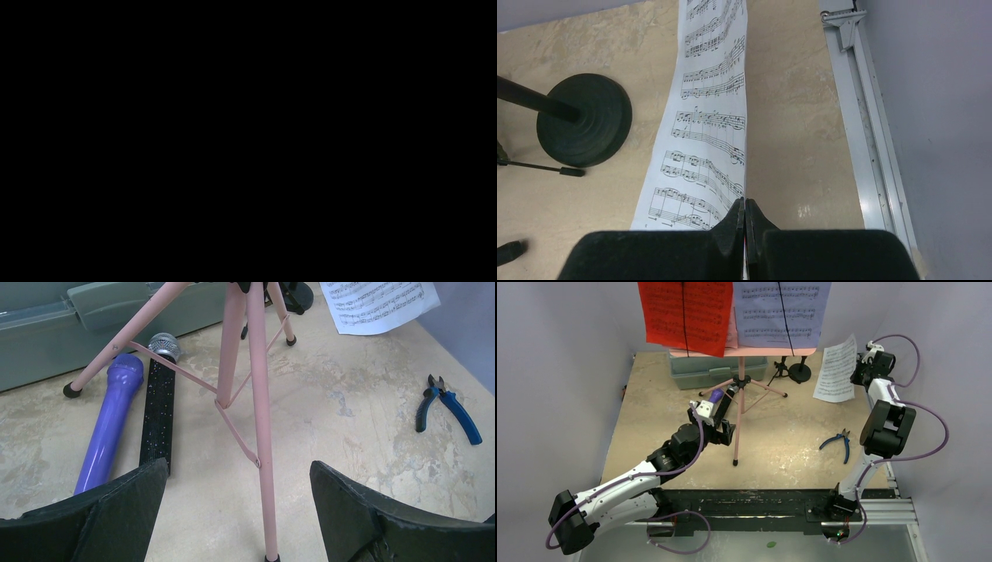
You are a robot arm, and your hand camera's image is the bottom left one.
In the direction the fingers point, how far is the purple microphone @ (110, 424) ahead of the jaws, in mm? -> approximately 135 millimeters
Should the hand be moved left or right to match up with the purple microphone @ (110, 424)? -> left
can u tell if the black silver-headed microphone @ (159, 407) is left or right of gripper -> left
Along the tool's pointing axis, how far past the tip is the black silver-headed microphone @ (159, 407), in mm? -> approximately 167 millimeters
